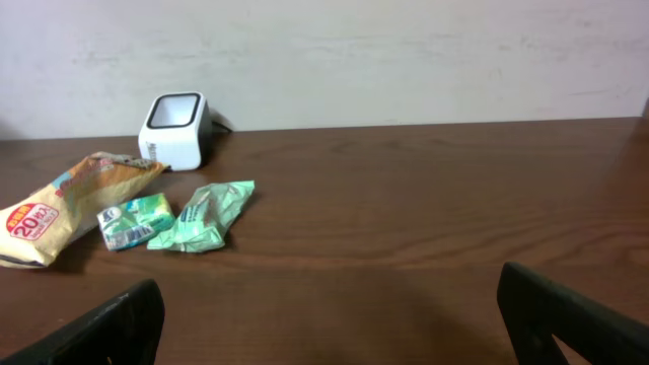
The camera's distance to point (24, 111) comes out to 61.0 centimeters.
Between point (366, 58) and point (359, 175), the more distant from the lens is point (366, 58).
The z-distance from the camera to point (627, 266) is 30.0 centimeters.
Taking depth into account, point (24, 111) and point (366, 58) are 63.7 centimeters apart.
Looking through the camera, point (498, 224) is about 35.7 centimeters away.
